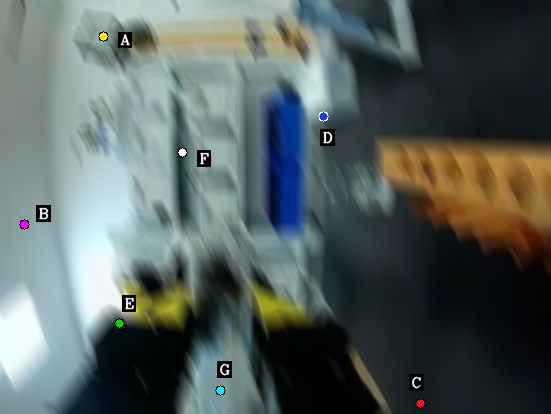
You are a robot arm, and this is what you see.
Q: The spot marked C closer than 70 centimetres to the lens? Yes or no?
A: Yes.
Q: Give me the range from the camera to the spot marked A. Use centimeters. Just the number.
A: 128.6
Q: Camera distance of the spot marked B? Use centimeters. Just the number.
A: 172.2
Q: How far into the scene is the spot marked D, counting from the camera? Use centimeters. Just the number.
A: 58.1
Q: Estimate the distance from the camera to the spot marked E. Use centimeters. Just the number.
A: 8.9
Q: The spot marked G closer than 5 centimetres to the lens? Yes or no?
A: No.
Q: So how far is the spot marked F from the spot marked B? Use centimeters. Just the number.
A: 143.9
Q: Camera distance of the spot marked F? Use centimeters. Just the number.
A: 208.3
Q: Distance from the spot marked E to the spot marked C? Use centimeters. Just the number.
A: 38.4
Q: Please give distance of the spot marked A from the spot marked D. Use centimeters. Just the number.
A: 150.2
